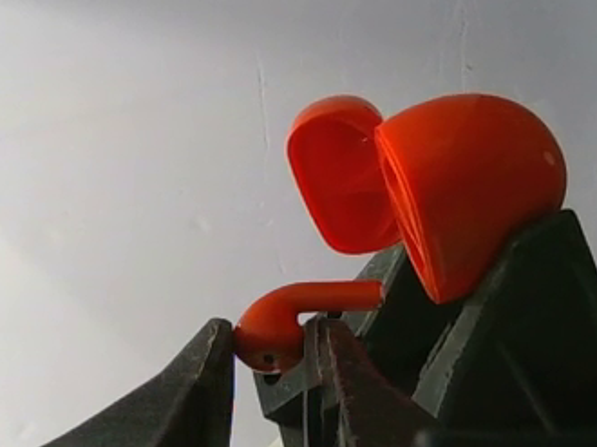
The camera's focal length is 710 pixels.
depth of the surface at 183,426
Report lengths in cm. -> 8.6
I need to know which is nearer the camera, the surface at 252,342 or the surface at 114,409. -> surface at 114,409
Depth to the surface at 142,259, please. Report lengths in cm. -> 73.1
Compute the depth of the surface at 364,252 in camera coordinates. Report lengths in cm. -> 16.6
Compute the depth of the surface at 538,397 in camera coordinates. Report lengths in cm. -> 16.2
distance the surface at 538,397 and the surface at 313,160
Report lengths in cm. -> 7.7
